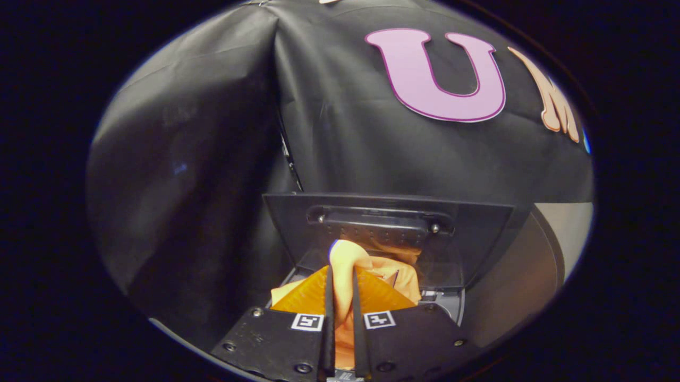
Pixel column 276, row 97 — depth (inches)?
11.8 inches.
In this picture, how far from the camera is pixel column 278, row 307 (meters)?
0.072 meters.
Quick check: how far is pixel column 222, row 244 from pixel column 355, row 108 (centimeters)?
44.2 centimeters.
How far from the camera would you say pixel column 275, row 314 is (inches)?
2.4 inches.
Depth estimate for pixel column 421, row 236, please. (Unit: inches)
7.6 inches.
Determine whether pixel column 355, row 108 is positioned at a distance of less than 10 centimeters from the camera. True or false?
False.
